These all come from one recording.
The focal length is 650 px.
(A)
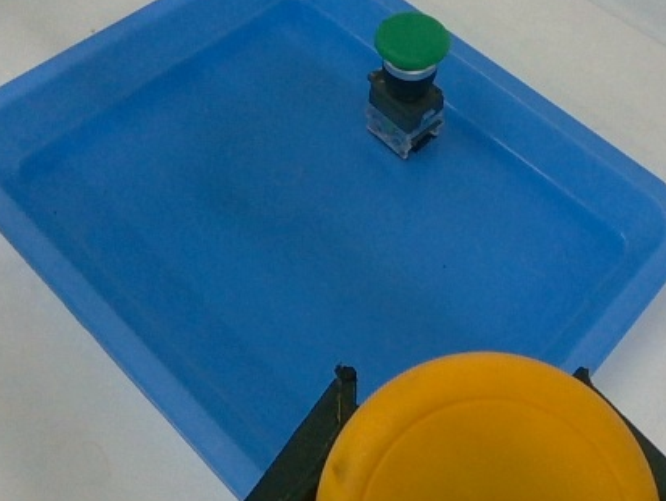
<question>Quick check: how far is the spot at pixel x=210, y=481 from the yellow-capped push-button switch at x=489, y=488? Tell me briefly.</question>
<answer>24.5 centimetres or so.</answer>
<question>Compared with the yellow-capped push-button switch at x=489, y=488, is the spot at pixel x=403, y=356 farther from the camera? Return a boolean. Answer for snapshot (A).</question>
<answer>true</answer>
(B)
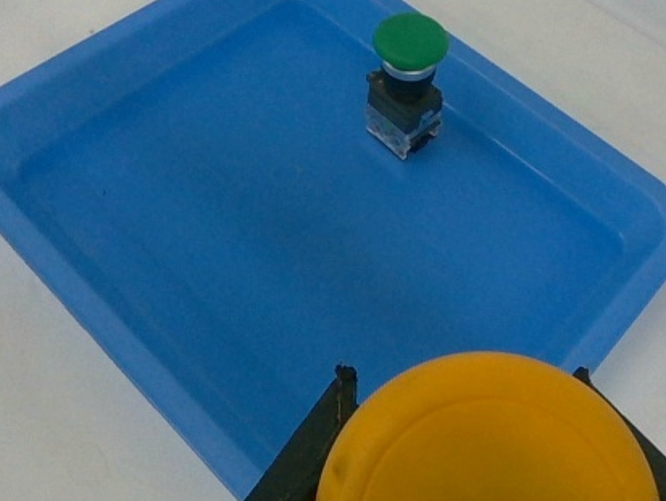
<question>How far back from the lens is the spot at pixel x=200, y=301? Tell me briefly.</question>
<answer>33.1 centimetres from the camera.</answer>
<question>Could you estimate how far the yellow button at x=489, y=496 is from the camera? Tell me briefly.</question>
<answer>Estimated at 6.8 centimetres.</answer>
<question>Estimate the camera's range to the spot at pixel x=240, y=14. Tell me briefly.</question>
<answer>Depth: 42.7 centimetres.</answer>
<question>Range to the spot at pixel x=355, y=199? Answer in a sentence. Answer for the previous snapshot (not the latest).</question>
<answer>Its depth is about 36.0 centimetres.</answer>
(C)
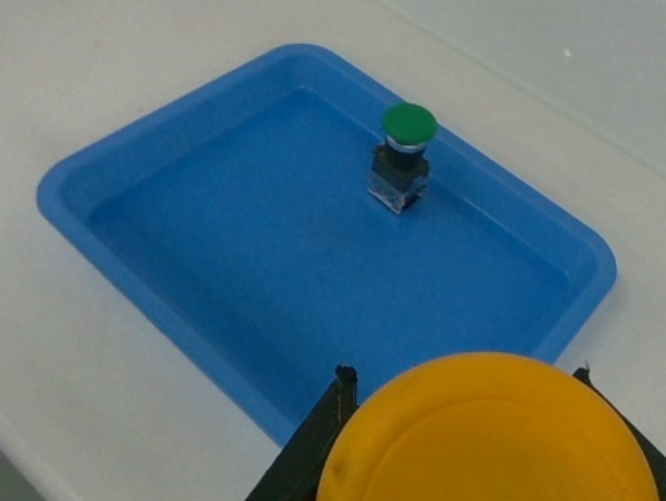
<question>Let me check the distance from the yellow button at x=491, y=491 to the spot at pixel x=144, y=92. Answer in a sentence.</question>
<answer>The distance is about 52.7 centimetres.</answer>
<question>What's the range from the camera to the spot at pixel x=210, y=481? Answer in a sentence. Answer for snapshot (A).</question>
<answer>The depth is 29.0 centimetres.</answer>
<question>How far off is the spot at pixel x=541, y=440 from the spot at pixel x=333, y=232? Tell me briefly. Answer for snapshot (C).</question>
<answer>About 39.7 centimetres.</answer>
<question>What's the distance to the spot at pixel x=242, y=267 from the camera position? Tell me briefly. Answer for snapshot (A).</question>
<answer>Estimated at 34.0 centimetres.</answer>
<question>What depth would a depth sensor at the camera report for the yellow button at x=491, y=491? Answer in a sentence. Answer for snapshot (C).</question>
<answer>It's about 6.8 centimetres away.</answer>
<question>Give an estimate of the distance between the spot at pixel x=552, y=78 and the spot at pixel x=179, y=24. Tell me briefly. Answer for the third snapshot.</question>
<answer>roughly 34.6 centimetres</answer>
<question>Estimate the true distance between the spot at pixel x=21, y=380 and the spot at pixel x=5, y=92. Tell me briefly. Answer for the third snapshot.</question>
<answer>Approximately 25.7 centimetres.</answer>
